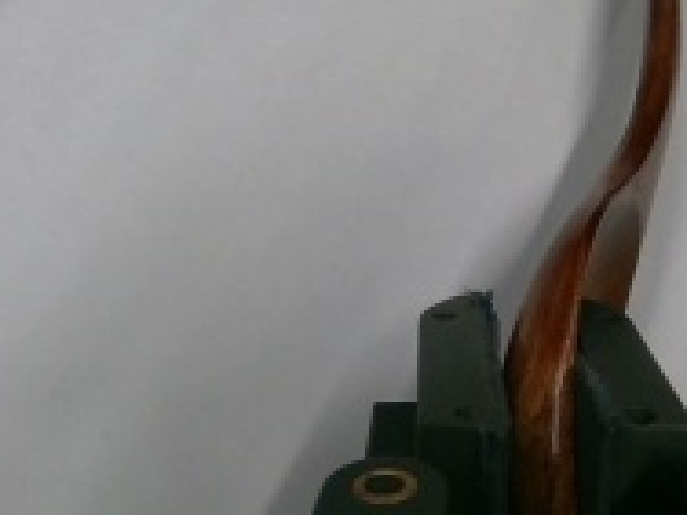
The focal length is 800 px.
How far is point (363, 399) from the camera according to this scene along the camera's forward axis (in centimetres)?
12.8

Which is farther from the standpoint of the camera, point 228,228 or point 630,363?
point 228,228

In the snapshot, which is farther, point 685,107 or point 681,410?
point 685,107

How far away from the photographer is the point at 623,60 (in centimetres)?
15.3

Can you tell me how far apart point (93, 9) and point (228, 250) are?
6.2cm

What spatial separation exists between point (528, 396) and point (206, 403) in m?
0.062

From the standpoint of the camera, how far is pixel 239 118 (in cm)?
15.4

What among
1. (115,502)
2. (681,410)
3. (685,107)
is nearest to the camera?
(681,410)

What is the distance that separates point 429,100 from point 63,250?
0.071m

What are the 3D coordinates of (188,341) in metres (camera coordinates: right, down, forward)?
(-0.025, 0.014, 0.135)

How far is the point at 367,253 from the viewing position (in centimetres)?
13.9

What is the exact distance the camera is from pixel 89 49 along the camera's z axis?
165mm

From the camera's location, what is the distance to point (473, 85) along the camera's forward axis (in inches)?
6.04

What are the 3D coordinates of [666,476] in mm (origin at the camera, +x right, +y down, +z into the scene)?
(31, 21, 71)

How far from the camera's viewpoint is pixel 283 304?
5.38 inches

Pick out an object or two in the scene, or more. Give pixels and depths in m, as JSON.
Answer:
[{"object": "spoon", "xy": [644, 129], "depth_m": 0.137}]

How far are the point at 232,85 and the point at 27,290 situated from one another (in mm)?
53

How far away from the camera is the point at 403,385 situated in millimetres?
128
